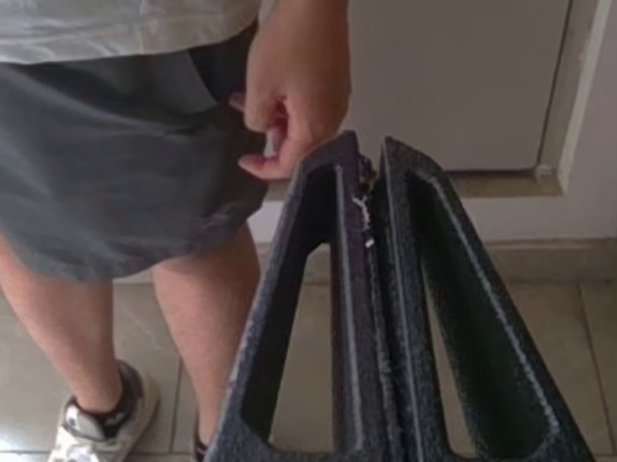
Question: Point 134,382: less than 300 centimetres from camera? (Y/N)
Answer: Y

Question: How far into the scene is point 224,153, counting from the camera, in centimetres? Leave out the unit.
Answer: 72.3

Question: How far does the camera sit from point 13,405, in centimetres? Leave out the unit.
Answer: 135.8

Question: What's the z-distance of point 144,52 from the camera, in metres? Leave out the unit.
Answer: 0.608

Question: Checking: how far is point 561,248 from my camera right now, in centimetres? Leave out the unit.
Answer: 142.8

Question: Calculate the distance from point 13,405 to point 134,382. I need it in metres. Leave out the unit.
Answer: 0.203

